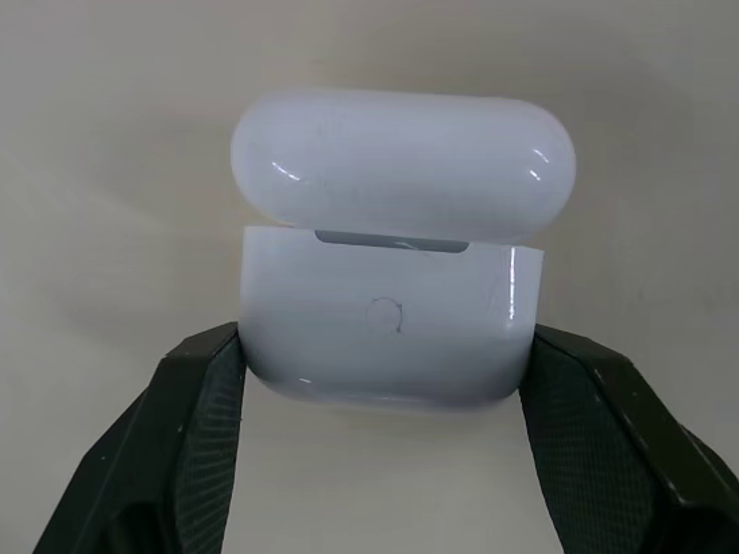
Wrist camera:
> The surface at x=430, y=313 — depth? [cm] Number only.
8
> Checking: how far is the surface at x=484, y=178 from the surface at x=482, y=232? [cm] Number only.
1
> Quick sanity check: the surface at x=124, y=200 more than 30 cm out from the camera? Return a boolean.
false
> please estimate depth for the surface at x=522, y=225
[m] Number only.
0.08
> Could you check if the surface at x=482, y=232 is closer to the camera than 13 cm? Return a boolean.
true
